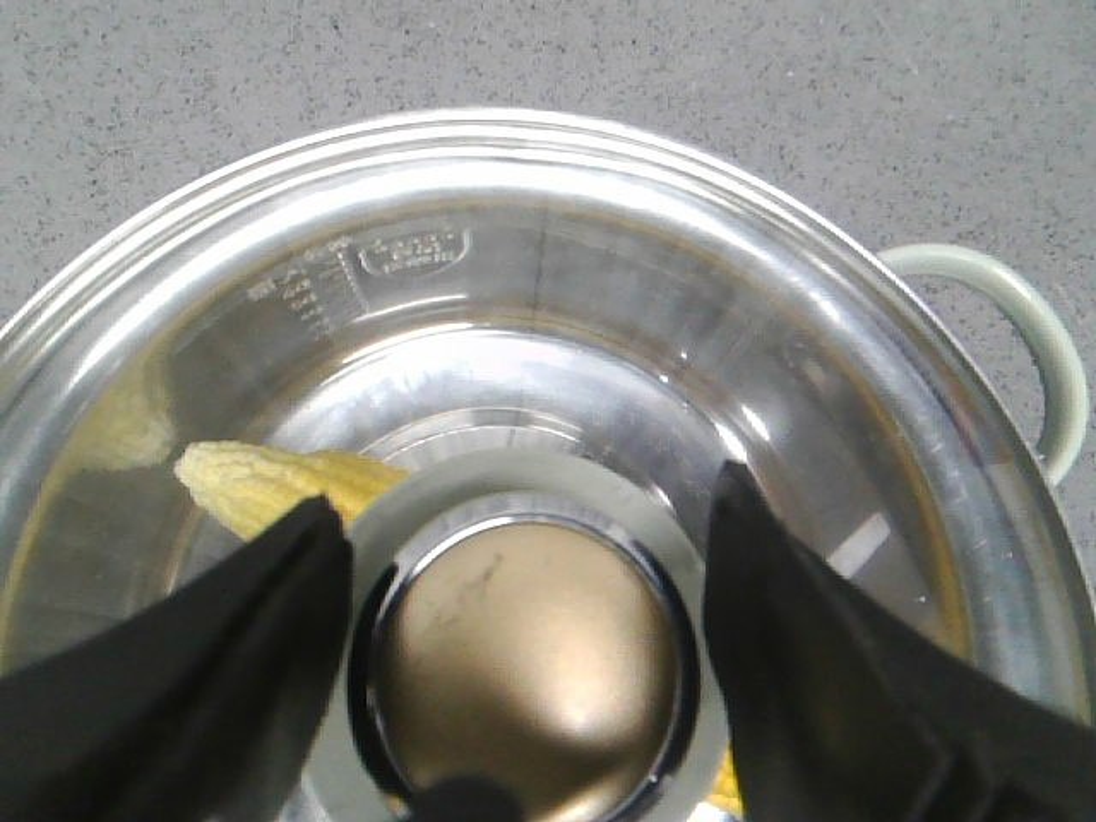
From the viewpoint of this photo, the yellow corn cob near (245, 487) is 22 centimeters away.
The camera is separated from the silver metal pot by 23 centimeters.
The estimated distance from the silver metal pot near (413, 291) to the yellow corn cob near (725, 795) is 15 centimeters.
